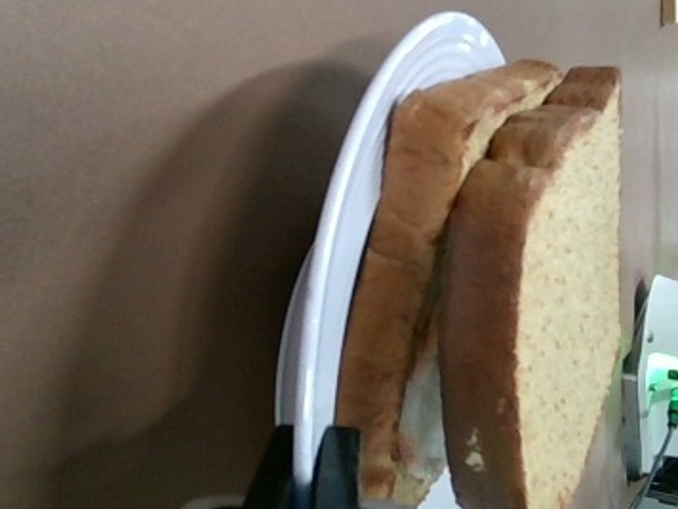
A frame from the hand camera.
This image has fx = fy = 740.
(1) Which is closer to the camera if you compare the plate at x=391, y=96 and pixel x=650, y=338? Tell me briefly.
Solution: The plate at x=391, y=96 sits closer.
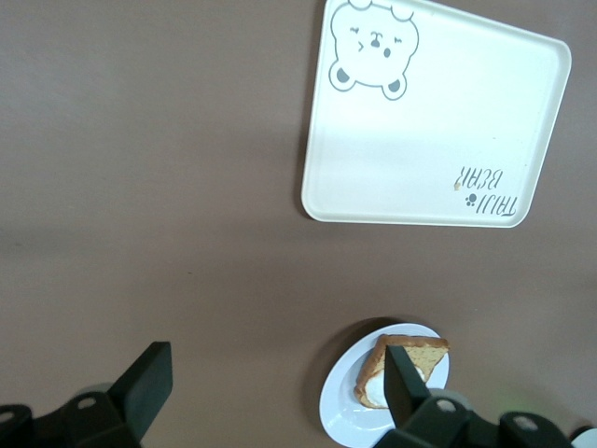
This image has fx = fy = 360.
(2) Which is closer to the camera if you compare the cream bear-print tray at x=438, y=112 and the plate at x=347, y=411? Tell me briefly.
Solution: The cream bear-print tray sits closer.
